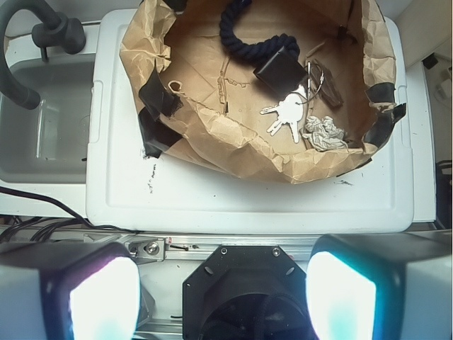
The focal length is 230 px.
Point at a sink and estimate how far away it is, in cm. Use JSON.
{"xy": [43, 120], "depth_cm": 30.3}
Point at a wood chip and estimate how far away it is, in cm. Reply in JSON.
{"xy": [327, 84], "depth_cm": 28.8}
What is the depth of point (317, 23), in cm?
29.2
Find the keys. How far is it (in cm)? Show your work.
Location: (287, 116)
Opposite edges: (263, 109), (302, 115)
Apparent size = √((302 - 263)² + (115 - 109)²) = 39 px
Actual size ≈ 5.0 cm
Depth = focal length · actual size / apparent size = 230 · 5.0 / 39 = 29.5 cm
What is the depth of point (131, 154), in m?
0.294
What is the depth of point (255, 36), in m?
0.301
